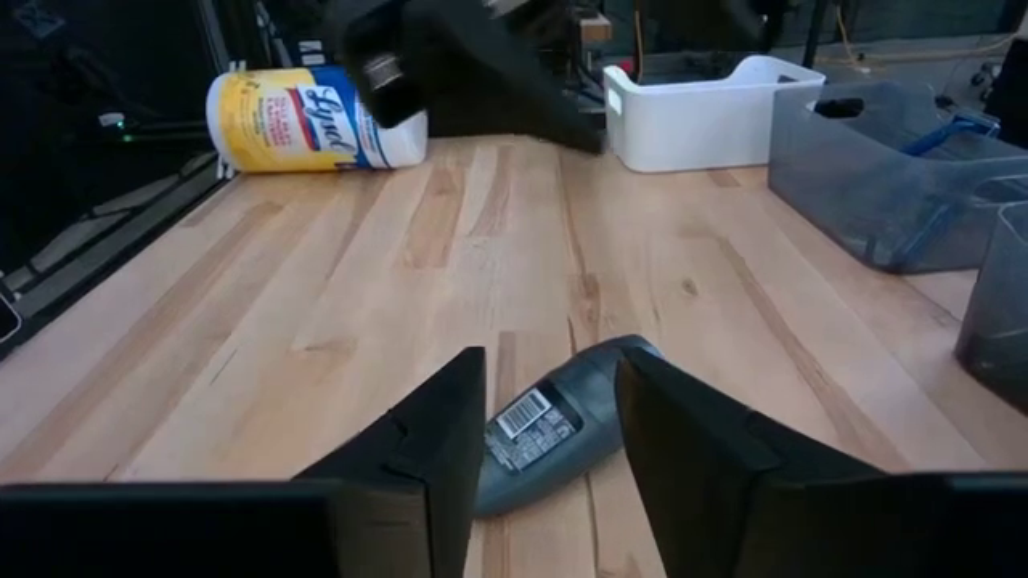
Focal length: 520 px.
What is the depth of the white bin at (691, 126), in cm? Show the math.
True span ~ 8.4 cm
Edges: (714, 80), (720, 166)
Apparent span = sqrt((720 - 714)**2 + (166 - 80)**2) = 86 px
Distance from the camera = focal length * true span / apparent span = 520 * 8.4 / 86 = 50.8 cm
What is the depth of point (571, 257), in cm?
39.7
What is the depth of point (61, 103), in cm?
66.1
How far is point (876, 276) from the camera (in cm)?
35.2
